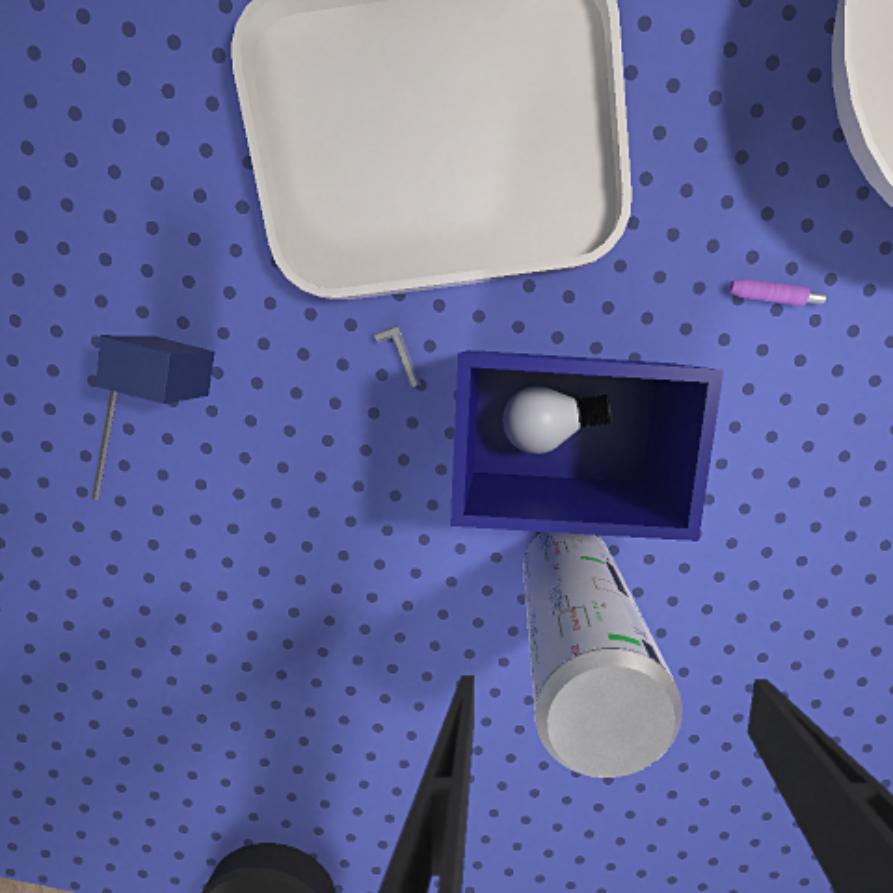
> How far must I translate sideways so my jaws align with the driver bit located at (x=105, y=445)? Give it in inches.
10.0 in to the left.
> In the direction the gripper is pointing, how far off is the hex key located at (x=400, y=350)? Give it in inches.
Approximately 7.4 in.
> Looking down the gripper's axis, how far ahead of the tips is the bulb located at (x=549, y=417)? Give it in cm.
Approximately 15.4 cm.
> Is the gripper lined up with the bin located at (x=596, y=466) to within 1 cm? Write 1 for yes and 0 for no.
0
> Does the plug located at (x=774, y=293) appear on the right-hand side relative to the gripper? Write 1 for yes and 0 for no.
1
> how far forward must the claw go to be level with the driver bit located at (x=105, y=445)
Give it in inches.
Approximately 7.4 in.
